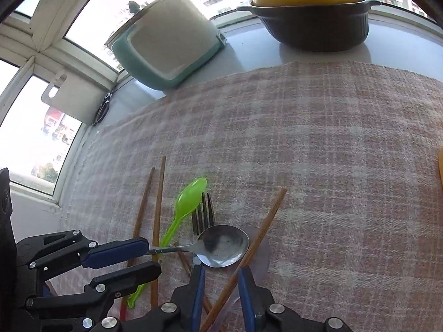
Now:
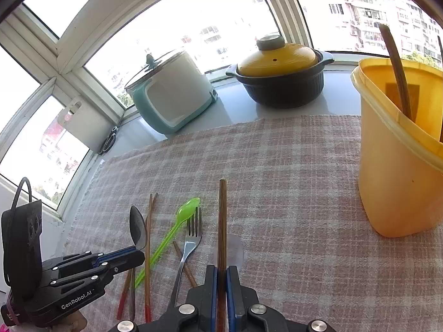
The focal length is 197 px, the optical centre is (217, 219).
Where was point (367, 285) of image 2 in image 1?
[437, 317]
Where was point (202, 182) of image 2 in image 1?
[215, 150]
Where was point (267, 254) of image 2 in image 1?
[322, 271]
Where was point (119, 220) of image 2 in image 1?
[112, 205]
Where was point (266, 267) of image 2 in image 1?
[320, 291]
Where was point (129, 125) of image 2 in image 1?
[123, 88]
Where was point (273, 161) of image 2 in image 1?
[321, 119]
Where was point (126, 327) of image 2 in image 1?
on the gripper
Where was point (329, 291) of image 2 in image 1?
[398, 326]
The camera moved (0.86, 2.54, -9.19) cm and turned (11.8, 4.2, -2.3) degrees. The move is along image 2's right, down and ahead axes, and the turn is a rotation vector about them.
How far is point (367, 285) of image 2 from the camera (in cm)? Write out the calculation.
Same point in image 1: (437, 317)
Lens distortion: too large to triangulate
Depth by eye: about 14.2 cm
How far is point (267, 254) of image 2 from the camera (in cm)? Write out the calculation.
Same point in image 1: (322, 271)
Lens distortion: too large to triangulate
Depth by eye: about 20.6 cm
